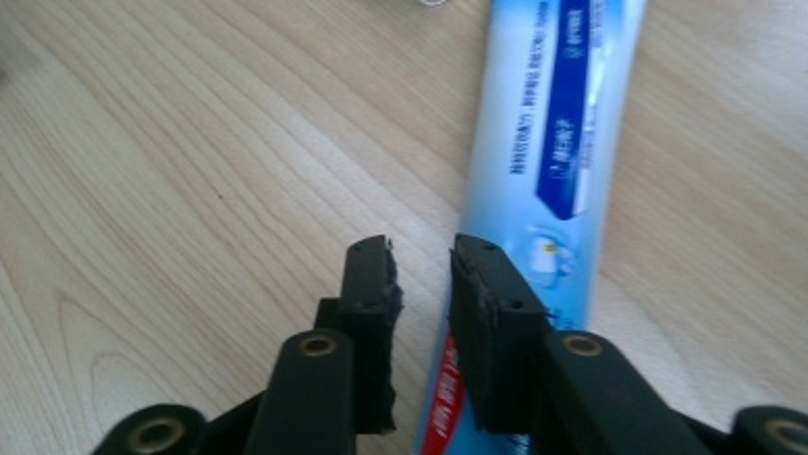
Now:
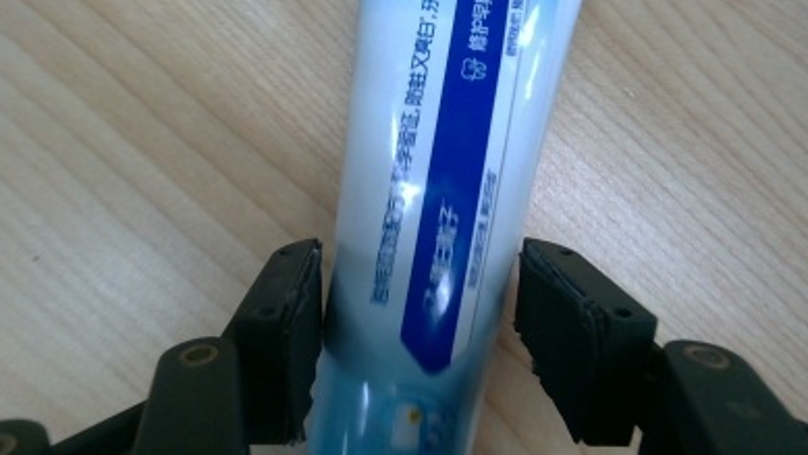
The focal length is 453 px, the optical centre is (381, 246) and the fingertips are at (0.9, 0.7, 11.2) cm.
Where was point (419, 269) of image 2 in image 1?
[546, 153]
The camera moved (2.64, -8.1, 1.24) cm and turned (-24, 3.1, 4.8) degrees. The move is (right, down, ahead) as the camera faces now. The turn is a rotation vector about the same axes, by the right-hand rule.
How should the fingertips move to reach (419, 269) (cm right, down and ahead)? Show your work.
Same point in image 1: (546, 153)
Lens distortion: small
Corrected for the turn = (546, 153) rotated by (24, -3.1, -4.8) degrees = (531, -90)
Shift in y = -90 - 269 = -359 px
Pixels from centre = -90 - 246 = -336 px
Depth = (focal length × move down - pixels from centre × move ahead) / shift = (453 × (-8.1) - (-336) × 1.24) / (-359) = (-3669.3 - (-416.64)) / (-359) = -3252.66 / (-359) = 9.1 cm
Right of the camera = (x - centre x) × depth / focal length = (419 - 381) × 9.1 / 453 = 0.8 cm
Down from the camera = (y - centre y) × depth / focal length = (269 - 246) × 9.1 / 453 = 0.5 cm
From the fingertips = (right, down, depth) - fingertips = (0.8, 0.5, 9.1) - (0.9, 0.7, 11.2) = (-0.1, -0.2, -2.1) cm
Would closing now pinch that exact spot? yes
